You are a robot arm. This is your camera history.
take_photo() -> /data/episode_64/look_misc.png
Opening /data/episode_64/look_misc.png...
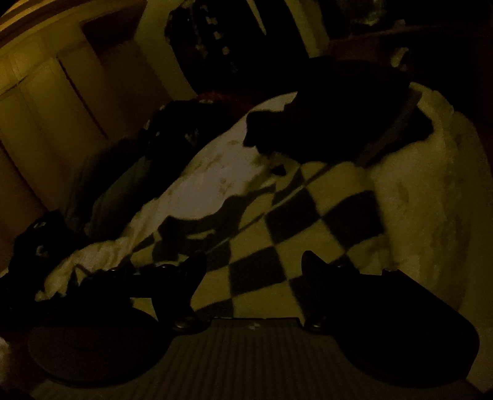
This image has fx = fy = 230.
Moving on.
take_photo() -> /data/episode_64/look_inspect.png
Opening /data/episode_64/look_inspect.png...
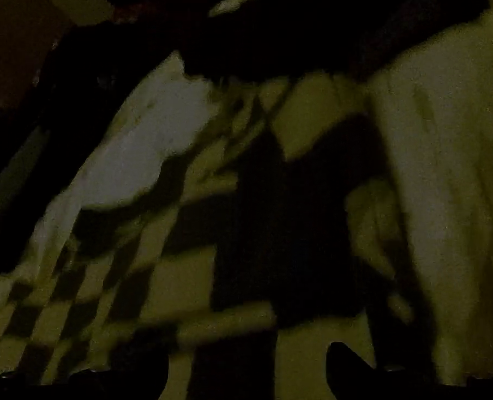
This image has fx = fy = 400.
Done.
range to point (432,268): 17 cm
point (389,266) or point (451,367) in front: point (451,367)
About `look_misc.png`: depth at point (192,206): 38 cm
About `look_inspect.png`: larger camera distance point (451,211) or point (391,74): point (391,74)
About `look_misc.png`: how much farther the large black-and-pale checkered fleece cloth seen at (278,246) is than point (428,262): 6 cm
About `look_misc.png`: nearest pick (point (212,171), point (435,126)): point (435,126)
